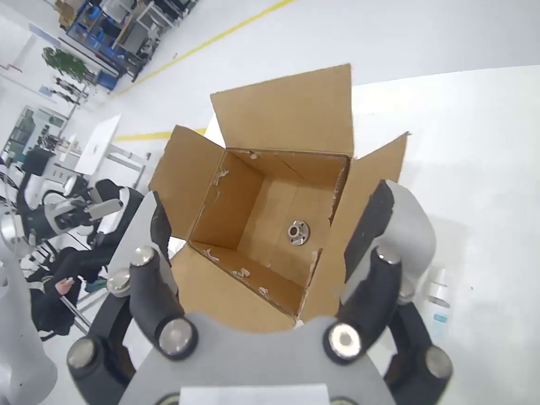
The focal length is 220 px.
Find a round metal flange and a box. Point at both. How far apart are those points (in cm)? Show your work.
Round metal flange: at (297, 232), depth ≈ 47.3 cm
Box: at (229, 191), depth ≈ 52.8 cm
Gap across the image ≈ 17.6 cm
Depth gap = 52.8 - 47.3 = 5.5 cm
Total distance = sqrt(gap across the image^2 + depth gap^2) = sqrt(17.6^2 + 5.5^2) = 18.4 cm
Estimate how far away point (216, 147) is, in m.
0.485
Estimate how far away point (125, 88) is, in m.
4.886
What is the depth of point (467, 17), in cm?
101.2
